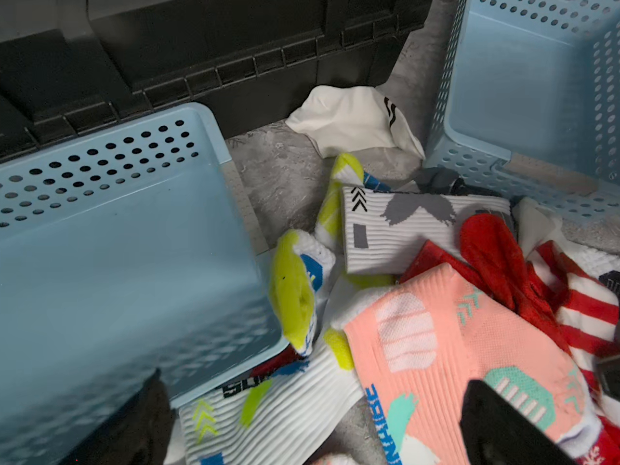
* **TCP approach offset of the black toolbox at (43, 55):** 16.1cm
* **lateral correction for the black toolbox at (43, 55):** left
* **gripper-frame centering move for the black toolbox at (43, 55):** left by 17.2cm and up by 8.1cm
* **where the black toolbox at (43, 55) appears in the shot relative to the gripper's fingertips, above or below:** above
